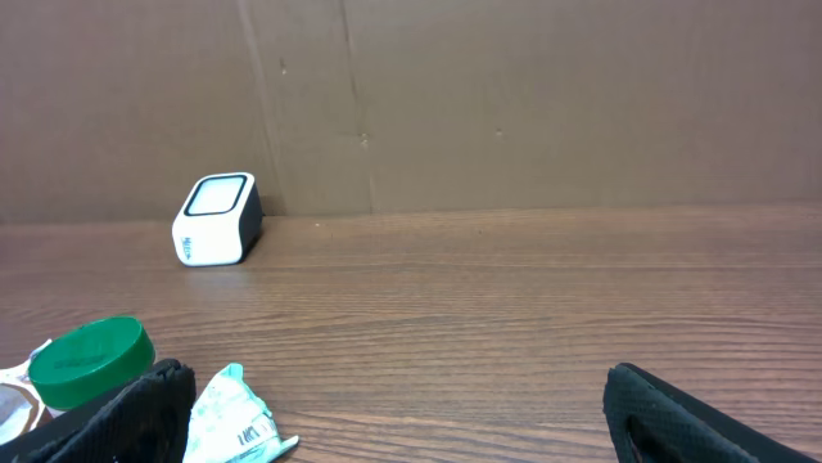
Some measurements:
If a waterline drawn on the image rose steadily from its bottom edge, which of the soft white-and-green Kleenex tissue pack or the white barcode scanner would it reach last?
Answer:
the white barcode scanner
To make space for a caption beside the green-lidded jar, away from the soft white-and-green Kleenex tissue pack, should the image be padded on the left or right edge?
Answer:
left
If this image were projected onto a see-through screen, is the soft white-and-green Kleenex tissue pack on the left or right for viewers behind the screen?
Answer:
right
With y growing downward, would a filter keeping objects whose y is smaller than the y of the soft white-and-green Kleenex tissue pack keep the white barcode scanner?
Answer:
yes
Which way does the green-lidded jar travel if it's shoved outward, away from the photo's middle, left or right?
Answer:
left
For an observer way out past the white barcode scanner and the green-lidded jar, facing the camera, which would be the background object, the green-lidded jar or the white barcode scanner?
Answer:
the green-lidded jar
